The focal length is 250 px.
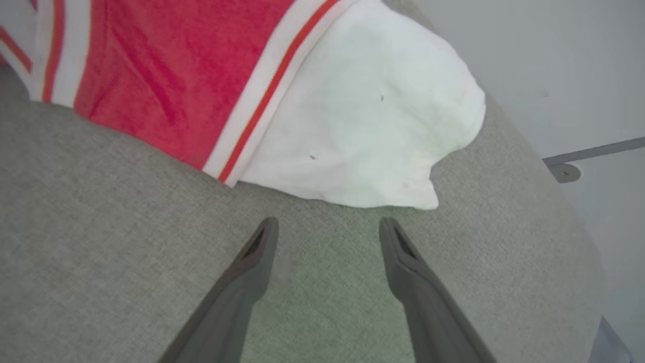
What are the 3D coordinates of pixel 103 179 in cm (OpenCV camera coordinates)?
(-10.6, 0.0, 11.8)

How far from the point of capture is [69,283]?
0.361 feet

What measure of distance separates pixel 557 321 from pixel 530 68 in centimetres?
27.1

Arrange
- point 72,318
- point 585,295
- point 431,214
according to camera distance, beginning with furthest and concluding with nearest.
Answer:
point 585,295
point 431,214
point 72,318

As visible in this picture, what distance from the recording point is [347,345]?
144 mm

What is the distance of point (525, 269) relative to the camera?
0.656ft

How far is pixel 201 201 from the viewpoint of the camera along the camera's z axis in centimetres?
13.0

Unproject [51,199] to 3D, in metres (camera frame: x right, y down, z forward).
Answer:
(-0.126, 0.009, 0.111)

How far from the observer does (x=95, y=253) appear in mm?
114

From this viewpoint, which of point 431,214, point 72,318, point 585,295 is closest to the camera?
point 72,318

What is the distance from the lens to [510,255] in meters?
0.20

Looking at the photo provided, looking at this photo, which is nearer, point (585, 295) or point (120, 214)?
point (120, 214)

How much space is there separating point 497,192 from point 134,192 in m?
0.25

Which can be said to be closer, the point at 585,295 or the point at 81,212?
the point at 81,212

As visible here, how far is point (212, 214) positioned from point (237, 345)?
7.9cm

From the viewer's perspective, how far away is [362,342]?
0.15m

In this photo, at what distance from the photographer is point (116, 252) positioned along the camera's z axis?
4.57 inches

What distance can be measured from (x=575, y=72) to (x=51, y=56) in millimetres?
443

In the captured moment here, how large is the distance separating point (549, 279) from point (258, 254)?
0.26 m

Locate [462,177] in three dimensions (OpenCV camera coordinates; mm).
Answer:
(109, -2, 189)

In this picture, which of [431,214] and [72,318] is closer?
[72,318]

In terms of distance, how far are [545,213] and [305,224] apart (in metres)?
0.23

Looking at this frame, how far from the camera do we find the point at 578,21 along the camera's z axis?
223mm
